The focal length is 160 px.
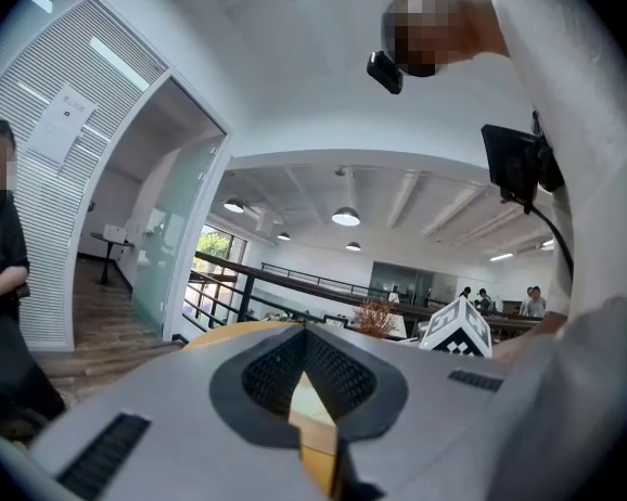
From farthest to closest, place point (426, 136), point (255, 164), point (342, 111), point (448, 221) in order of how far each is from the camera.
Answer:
point (448, 221), point (255, 164), point (342, 111), point (426, 136)

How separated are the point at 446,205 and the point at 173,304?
5560 millimetres

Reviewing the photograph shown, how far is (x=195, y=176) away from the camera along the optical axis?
1305 mm

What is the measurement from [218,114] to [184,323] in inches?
84.82

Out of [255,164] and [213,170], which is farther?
[255,164]

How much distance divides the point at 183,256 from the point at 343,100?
6.992ft

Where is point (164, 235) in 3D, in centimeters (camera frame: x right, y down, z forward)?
(-147.5, -14.1, 125.8)

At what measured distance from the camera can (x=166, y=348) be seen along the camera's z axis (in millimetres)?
975

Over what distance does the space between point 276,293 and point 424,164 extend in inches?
222.65

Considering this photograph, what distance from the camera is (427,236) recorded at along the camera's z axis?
5.164m

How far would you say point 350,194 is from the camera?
13.075 feet

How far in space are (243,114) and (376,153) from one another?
4.970 feet

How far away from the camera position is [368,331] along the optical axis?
61.6 cm

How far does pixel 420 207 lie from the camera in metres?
4.038

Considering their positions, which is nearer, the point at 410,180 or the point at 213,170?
the point at 213,170

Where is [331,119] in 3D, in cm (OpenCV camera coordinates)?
(18.2, -119.2, 125.8)

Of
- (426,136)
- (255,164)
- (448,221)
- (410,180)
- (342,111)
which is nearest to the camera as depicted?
(426,136)

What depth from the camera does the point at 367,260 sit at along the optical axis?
567.1 cm

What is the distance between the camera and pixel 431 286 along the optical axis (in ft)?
16.940

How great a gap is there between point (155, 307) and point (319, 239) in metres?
5.260

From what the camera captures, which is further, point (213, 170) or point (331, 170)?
point (331, 170)

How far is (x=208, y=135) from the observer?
1274mm

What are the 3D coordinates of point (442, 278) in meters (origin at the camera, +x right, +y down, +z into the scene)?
(4.562, 0.988, 5.037)
